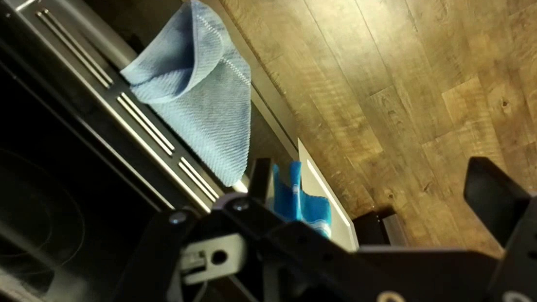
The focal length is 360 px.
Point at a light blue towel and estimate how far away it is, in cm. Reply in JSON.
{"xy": [187, 75], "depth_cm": 50.4}
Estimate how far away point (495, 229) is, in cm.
13.6
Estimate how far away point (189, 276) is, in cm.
11.0
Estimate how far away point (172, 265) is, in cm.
8.8
